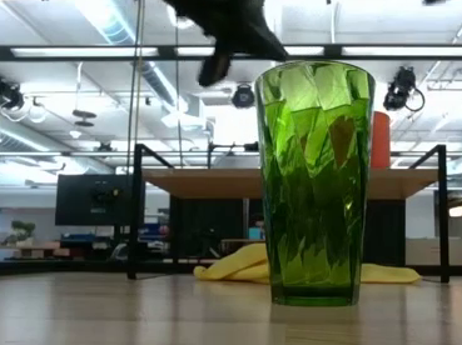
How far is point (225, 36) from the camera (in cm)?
50.7
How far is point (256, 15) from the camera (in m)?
0.51
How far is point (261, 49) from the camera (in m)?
0.50
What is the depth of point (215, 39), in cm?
51.1
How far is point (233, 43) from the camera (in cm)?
50.0
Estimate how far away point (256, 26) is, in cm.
48.7
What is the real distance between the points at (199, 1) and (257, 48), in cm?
8.6
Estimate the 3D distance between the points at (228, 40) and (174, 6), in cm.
8.7
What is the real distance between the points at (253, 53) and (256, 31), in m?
0.03
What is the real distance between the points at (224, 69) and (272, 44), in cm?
11.3
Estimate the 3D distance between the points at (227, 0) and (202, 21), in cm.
4.1
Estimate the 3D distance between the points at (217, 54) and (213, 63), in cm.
1.4
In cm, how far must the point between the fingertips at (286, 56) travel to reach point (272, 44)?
2.4
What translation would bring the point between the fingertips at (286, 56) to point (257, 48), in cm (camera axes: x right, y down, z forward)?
-3.5, -0.7, -0.9
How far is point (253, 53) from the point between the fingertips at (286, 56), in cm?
4.1
